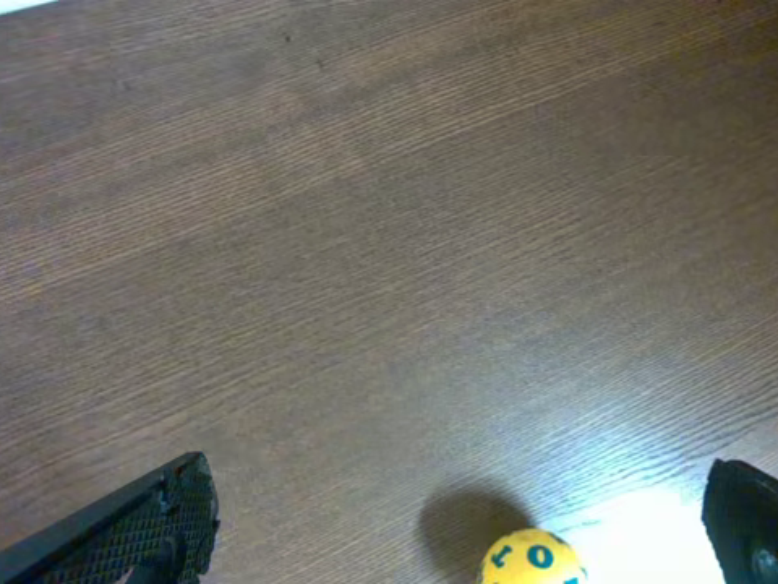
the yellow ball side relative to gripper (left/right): Right.
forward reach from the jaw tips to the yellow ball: 12.7 cm.
